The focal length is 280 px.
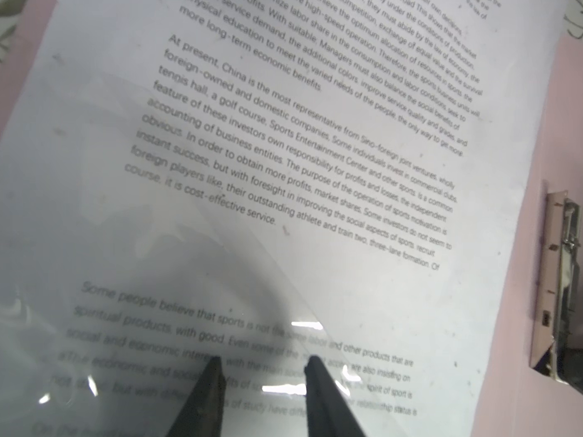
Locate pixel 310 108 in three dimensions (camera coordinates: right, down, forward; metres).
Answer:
(0.007, -0.043, 0.117)

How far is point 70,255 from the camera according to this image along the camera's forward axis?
79 millimetres

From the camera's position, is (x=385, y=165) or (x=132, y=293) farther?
(x=385, y=165)

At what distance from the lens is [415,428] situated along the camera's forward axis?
0.130 m

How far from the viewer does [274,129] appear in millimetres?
109

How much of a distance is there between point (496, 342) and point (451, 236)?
2.26 inches

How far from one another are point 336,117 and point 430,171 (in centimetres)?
5.5

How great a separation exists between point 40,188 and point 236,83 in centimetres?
7.2

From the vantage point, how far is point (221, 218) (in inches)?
3.90

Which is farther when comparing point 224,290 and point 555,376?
point 555,376

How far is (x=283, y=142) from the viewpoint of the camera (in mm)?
111

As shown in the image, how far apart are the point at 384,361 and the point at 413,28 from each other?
148 mm

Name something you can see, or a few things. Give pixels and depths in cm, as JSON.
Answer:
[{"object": "metal clip", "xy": [559, 274], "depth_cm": 17.1}, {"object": "white printed sheet", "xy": [253, 137], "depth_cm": 10.5}]

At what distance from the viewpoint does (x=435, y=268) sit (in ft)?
0.461

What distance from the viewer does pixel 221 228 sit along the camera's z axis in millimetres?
99

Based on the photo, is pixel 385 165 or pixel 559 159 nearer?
pixel 385 165

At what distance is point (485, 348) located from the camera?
0.495 feet

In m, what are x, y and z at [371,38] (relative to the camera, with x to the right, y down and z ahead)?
(0.036, -0.078, 0.132)
